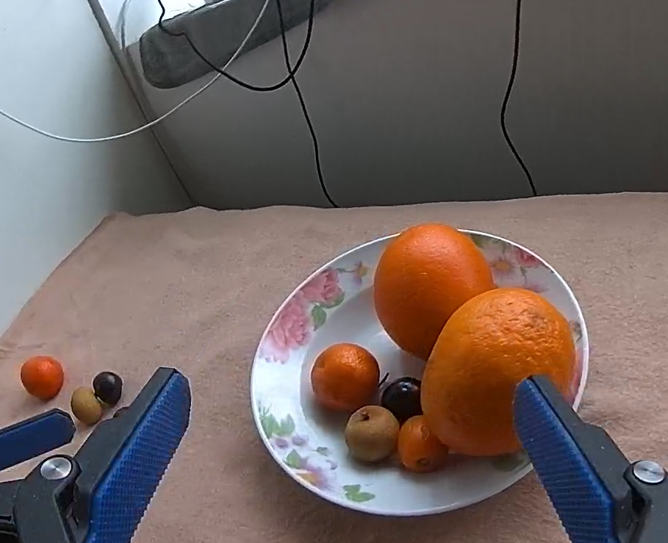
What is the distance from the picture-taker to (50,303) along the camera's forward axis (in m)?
0.447

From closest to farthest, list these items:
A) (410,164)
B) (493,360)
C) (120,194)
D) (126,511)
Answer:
(126,511), (493,360), (410,164), (120,194)

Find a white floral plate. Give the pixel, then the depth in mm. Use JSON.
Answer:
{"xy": [286, 333], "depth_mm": 269}

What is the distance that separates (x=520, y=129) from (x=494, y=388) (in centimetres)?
35.1

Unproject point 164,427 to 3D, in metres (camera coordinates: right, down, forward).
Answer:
(-0.040, 0.037, 0.097)

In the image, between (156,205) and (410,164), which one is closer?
(410,164)

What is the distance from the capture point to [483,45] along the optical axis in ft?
1.227

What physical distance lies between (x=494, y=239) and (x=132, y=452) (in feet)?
0.775

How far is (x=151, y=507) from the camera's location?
230 millimetres

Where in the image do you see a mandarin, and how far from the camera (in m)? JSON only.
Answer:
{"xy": [42, 377], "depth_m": 0.324}

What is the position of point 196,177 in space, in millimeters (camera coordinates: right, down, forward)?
(-208, -140, 651)

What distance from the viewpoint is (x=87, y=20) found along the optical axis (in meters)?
0.484

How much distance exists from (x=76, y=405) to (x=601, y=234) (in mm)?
400

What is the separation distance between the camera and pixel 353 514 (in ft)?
0.650

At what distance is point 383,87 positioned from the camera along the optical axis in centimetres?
44.0

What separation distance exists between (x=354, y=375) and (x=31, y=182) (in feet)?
1.520

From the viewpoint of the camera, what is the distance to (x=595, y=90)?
1.173 feet

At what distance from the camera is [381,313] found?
0.778 ft

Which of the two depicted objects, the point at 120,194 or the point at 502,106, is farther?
the point at 120,194
